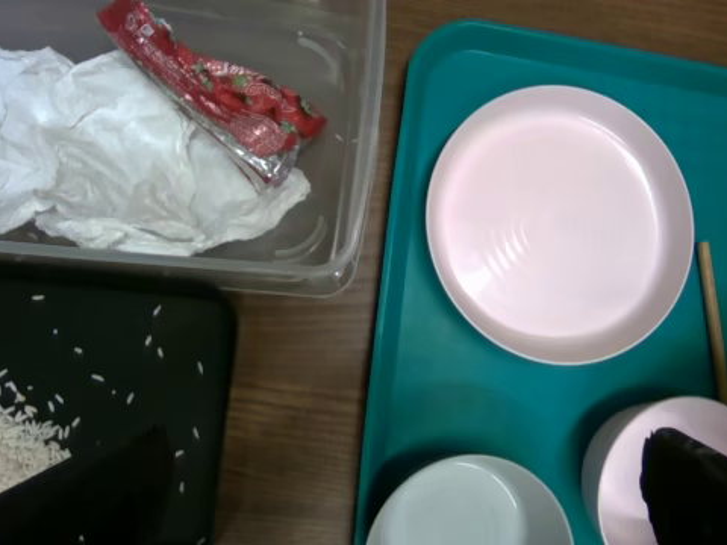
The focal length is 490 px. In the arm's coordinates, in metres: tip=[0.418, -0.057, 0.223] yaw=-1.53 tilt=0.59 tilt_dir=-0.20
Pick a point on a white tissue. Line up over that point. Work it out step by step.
White tissue: at (94, 164)
Where the gripper would land: (352, 364)
Error right in the picture ≈ -0.151 m
Error up in the picture ≈ 0.116 m
Picture right, in the arm's axes = (cos(yaw), sin(yaw)) = (cos(-1.53), sin(-1.53)) = (0.041, -0.999)
Picture up, in the arm's axes = (-sin(yaw), cos(yaw)) = (0.999, 0.041)
Move = error right × picture right + error up × picture up = -0.151 × (0.041, -0.999) + 0.116 × (0.999, 0.041) = (0.110, 0.156) m
Target = tip + move = (0.418, -0.057) + (0.110, 0.156) = (0.528, 0.099) m
Length of the move = √(0.110² + 0.156²) = 0.191 m
Lined up before the move (within 0.02 m)? 0.191 ≥ 0.02, so no
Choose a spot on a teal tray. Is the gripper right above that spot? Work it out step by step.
Teal tray: at (464, 398)
Where the gripper would land: (352, 364)
Error right in the picture ≈ 0.073 m
Error up in the picture ≈ -0.023 m
Picture right, in the arm's axes = (cos(yaw), sin(yaw)) = (cos(-1.53), sin(-1.53)) = (0.041, -0.999)
Picture up, in the arm's axes = (-sin(yaw), cos(yaw)) = (0.999, 0.041)
Move = error right × picture right + error up × picture up = 0.073 × (0.041, -0.999) + (-0.023) × (0.999, 0.041) = (-0.020, -0.074) m
Target = tip + move = (0.418, -0.057) + (-0.020, -0.074) = (0.398, -0.131) m
Length of the move = √((-0.020)² + (-0.074)²) = 0.077 m
Lined up (within 0.02 m)? 0.077 ≥ 0.02, so no
